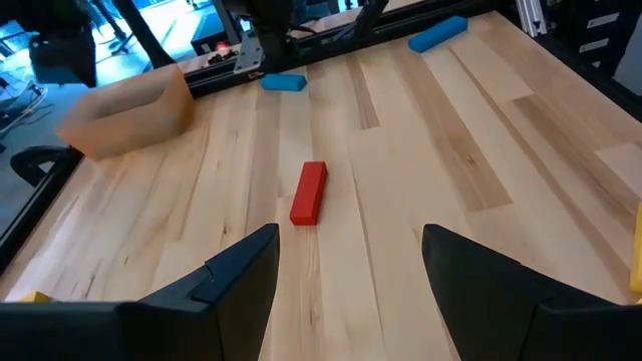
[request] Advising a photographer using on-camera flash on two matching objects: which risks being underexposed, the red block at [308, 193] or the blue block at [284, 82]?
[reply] the blue block
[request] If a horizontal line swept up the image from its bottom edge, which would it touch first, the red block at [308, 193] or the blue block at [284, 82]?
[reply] the red block
